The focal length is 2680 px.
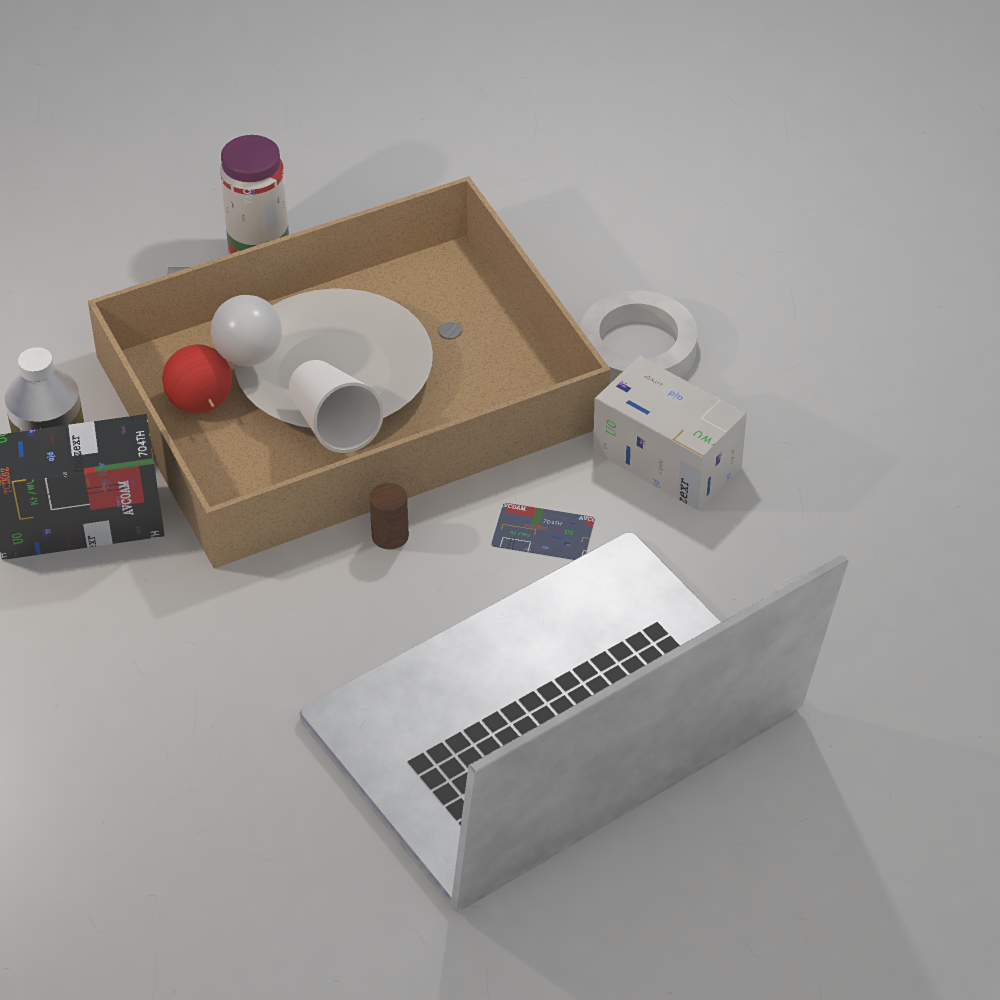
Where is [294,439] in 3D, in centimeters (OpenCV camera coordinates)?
(-19.2, -5.7, 251.2)

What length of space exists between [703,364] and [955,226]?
0.33m

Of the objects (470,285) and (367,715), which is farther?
(470,285)

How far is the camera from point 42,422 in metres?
2.39

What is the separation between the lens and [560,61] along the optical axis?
2.89 meters

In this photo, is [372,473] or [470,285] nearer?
[372,473]

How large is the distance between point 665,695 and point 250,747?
1.287 feet

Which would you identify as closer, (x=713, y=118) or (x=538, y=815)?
(x=538, y=815)

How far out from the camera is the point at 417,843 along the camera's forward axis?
2.19 m

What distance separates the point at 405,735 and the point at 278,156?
626 mm

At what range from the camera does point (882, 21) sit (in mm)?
2933

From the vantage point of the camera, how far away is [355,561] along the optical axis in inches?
95.07

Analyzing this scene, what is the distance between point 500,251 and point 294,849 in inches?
27.44

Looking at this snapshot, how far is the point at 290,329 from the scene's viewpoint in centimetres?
259.5

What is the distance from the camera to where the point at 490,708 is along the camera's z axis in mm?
2288

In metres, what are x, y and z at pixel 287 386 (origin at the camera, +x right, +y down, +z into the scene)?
(-0.202, -0.108, 2.553)

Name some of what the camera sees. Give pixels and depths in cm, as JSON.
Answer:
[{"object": "coin", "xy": [450, 330], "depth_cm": 260.6}, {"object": "cup", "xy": [336, 406], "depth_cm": 250.6}]

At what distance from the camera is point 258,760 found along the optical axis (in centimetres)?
226.7
